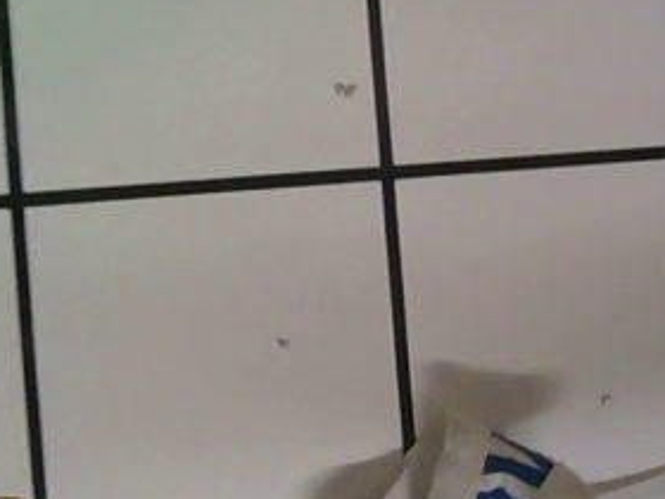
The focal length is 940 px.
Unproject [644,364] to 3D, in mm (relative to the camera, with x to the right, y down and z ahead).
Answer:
(90, 33, 271)

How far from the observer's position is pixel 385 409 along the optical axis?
262 mm

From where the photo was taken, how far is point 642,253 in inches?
10.64

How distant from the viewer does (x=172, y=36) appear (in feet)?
0.825

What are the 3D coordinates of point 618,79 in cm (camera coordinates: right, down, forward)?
(8.3, -4.9, 26.8)

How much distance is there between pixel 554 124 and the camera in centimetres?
26.6

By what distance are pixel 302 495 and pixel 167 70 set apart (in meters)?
0.121

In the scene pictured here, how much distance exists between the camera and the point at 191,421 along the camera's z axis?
0.836 ft

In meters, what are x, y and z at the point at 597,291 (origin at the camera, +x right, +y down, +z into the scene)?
(0.076, 0.012, 0.269)

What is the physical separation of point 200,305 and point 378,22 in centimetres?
9.2

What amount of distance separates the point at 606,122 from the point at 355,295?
8.8cm

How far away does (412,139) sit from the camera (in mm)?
261

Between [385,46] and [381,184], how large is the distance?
3.8 centimetres

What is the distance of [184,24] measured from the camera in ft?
0.826

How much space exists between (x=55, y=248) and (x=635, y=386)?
0.546ft

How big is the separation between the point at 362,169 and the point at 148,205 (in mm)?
59

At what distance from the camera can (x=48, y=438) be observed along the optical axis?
0.250 m

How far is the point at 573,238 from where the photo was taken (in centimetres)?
26.7
